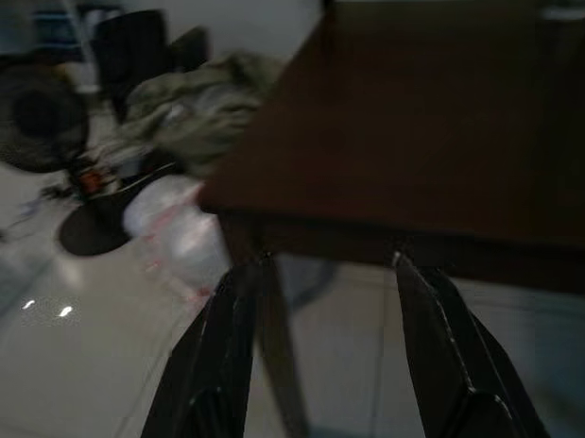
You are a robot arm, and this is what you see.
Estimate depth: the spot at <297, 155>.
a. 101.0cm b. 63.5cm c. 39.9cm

c

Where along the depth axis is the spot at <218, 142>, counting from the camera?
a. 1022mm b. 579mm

a

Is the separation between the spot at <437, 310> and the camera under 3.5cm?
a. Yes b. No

b

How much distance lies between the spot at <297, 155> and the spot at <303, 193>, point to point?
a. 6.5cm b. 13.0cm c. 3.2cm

a

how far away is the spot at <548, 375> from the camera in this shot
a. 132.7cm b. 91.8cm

b

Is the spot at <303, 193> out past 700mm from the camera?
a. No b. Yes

a

